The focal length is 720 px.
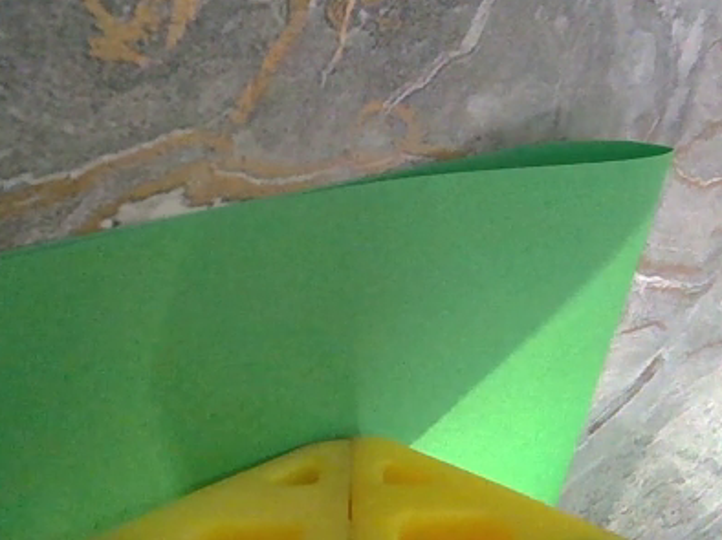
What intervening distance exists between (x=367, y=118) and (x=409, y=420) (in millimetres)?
43

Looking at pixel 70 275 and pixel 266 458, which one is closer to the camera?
pixel 70 275

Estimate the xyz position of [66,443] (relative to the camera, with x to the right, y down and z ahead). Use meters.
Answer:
(-0.027, 0.016, 0.065)

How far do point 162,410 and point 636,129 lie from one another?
7.9 cm

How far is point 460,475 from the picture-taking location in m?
0.081

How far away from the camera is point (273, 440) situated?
8.3 centimetres

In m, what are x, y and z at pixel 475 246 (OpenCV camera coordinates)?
(0.014, -0.003, 0.089)

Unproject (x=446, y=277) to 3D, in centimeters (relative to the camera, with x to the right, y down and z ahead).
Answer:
(1.0, 0.1, 8.9)

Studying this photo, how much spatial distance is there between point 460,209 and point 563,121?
22mm

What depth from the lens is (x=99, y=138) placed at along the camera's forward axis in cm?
5.5

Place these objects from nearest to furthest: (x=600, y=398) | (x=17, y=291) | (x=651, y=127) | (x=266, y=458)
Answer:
(x=17, y=291) → (x=266, y=458) → (x=651, y=127) → (x=600, y=398)

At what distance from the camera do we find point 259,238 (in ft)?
0.226

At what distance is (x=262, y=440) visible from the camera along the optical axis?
0.268 feet

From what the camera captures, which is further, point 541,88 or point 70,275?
point 541,88

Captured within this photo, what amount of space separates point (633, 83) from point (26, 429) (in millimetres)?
88

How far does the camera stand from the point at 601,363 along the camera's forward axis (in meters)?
0.124

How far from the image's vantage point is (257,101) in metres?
0.063

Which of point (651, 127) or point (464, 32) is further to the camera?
point (651, 127)

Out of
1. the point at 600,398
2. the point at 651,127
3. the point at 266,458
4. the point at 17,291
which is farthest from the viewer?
the point at 600,398

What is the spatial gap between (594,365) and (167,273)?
8.3 cm

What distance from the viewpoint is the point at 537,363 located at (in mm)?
111

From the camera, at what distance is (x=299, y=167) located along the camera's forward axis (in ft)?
0.228
